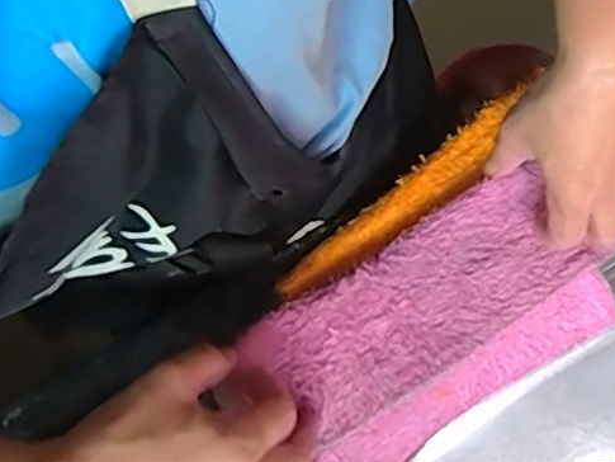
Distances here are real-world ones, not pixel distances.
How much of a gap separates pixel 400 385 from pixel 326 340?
5.3cm

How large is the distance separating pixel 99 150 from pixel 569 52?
0.211 m

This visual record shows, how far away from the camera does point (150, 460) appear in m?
0.370

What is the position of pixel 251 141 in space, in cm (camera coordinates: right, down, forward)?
(-2.1, -3.8, 30.5)

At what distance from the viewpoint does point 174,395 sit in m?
0.389

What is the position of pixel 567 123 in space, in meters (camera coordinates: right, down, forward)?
(0.130, -0.052, 0.338)

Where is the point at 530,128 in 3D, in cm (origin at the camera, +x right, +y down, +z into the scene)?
(11.7, -5.2, 35.7)

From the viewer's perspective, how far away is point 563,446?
628 mm

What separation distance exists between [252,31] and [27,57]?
6.6 centimetres

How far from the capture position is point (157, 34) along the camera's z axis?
0.234m

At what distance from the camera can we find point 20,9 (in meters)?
0.214

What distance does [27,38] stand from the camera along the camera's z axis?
0.726 ft

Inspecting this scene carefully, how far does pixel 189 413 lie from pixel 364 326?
4.81 inches

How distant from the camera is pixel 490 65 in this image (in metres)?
1.094

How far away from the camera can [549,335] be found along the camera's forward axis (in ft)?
1.539

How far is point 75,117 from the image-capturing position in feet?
0.817
